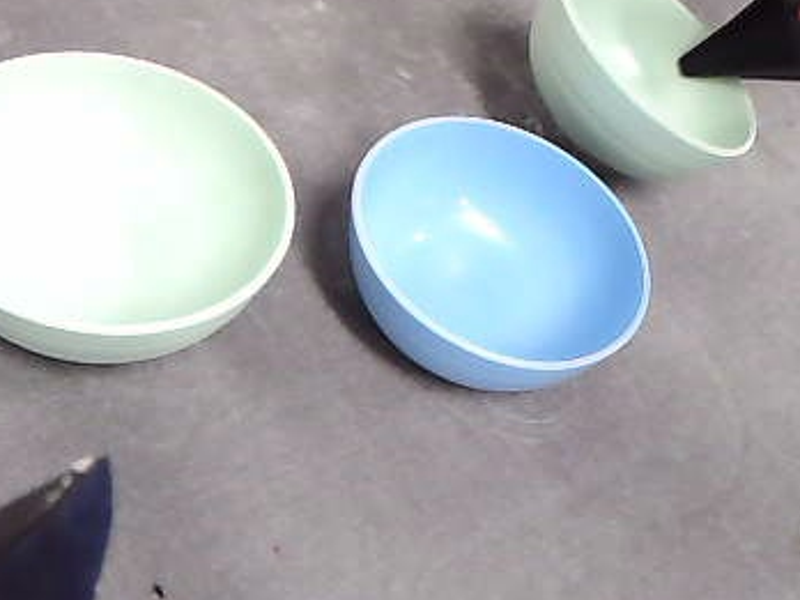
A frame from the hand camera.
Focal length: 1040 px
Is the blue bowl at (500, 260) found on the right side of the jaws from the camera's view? Yes
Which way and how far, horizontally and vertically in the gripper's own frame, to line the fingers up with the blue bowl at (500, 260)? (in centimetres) 1.6 cm to the right; 9.6 cm down
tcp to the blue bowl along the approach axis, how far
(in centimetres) 36.1 cm
